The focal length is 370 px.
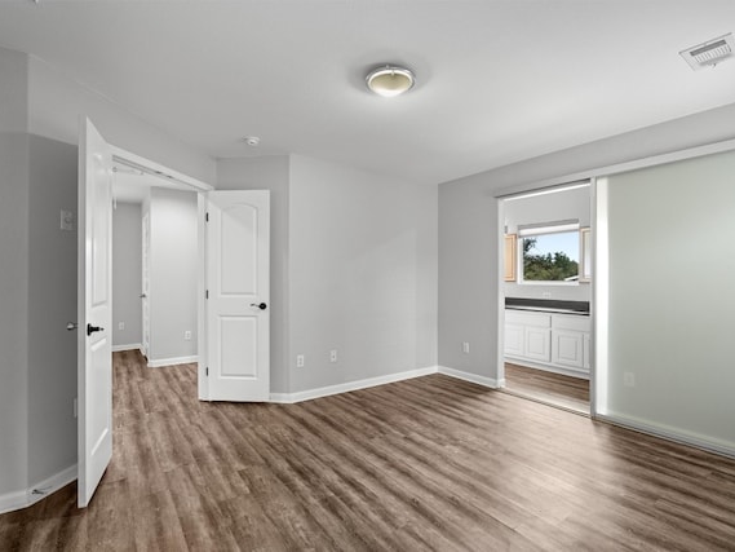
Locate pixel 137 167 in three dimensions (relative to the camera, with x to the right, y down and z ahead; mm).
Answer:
(-1908, -900, 3064)

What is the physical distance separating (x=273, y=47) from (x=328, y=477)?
2634mm

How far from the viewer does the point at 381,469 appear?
8.28 ft

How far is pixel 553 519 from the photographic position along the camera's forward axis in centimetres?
201

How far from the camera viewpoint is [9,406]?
6.81 ft

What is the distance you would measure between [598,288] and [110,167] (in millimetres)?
4168

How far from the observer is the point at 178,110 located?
285 cm

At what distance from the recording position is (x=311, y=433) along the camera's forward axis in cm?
311

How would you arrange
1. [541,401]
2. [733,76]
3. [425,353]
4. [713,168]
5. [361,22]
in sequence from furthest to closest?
[425,353]
[541,401]
[713,168]
[733,76]
[361,22]

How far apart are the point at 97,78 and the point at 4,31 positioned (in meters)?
0.48

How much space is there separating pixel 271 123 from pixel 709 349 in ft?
12.9

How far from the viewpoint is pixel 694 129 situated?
292 centimetres

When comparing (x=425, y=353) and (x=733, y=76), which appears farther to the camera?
(x=425, y=353)

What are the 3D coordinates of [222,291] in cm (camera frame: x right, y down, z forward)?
(-151, 16, 386)

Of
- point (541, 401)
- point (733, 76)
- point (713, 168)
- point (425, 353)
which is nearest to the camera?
point (733, 76)

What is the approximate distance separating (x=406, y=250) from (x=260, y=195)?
1.99 metres

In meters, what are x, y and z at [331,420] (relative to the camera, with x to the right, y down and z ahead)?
(-0.33, 1.33, 3.39)

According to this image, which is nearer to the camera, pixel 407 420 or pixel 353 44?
pixel 353 44

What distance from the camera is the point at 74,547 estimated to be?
1.78m

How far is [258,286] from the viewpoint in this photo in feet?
12.7

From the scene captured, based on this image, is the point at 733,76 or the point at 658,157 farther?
the point at 658,157

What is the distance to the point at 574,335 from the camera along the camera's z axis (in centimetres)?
479

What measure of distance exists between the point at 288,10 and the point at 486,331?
3.81 meters
